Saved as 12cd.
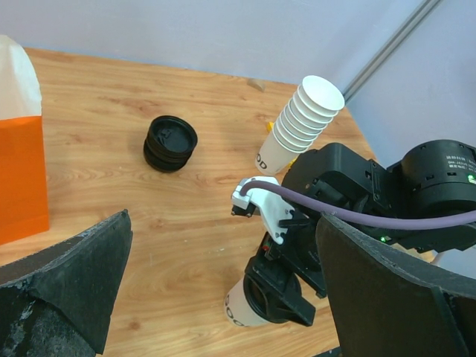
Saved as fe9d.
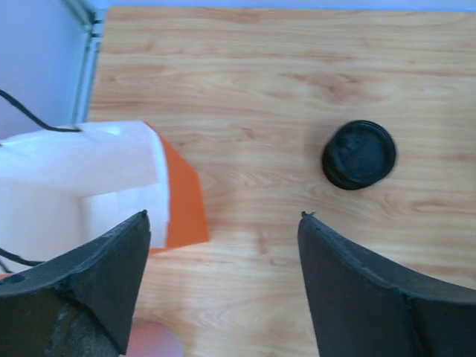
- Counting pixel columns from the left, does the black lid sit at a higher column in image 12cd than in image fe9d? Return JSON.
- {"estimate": "no"}
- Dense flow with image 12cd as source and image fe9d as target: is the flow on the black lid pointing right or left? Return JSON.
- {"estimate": "right"}
